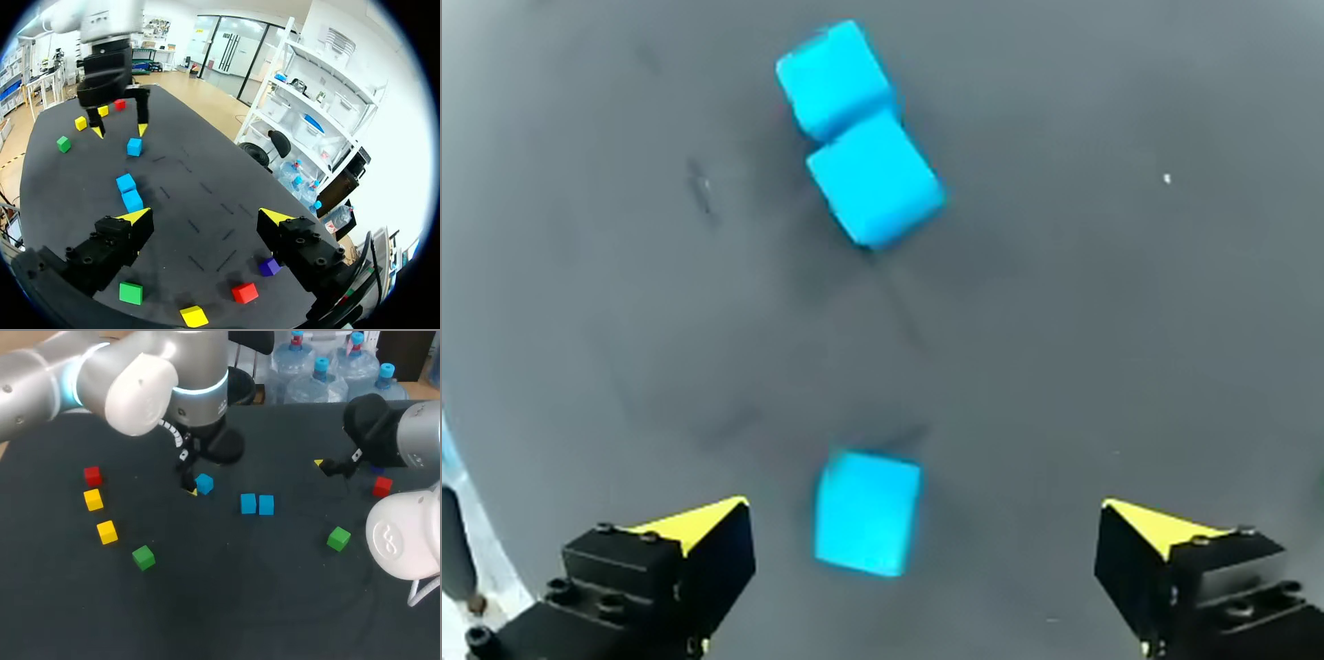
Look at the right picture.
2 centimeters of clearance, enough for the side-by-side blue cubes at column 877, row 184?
no
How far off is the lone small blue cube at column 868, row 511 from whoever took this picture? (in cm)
Its depth is about 14.9 centimeters.
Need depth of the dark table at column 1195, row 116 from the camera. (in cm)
About 14.8 centimeters.
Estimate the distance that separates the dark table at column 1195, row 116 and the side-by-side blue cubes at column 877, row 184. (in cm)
They're about 12.5 centimeters apart.
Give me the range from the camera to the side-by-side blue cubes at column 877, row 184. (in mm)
Looks like 138 millimeters.
